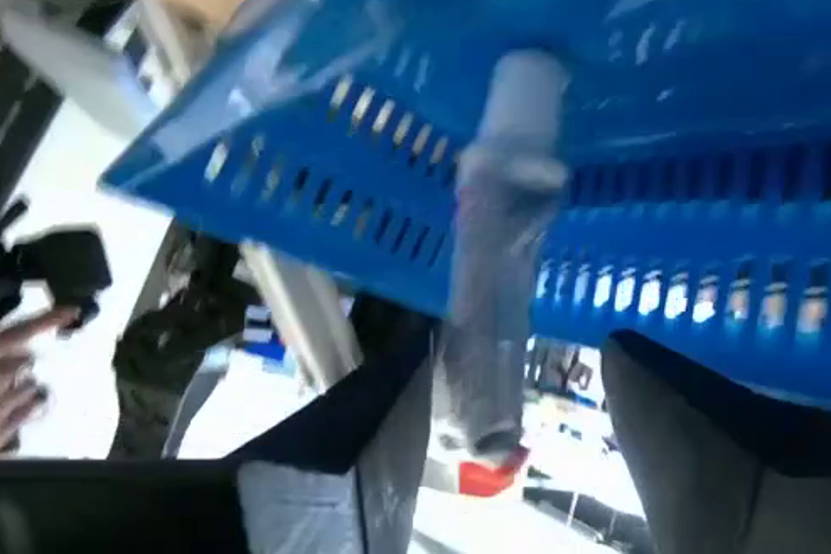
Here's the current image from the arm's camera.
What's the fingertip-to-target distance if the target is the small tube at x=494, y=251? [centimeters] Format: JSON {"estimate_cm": 2.0}
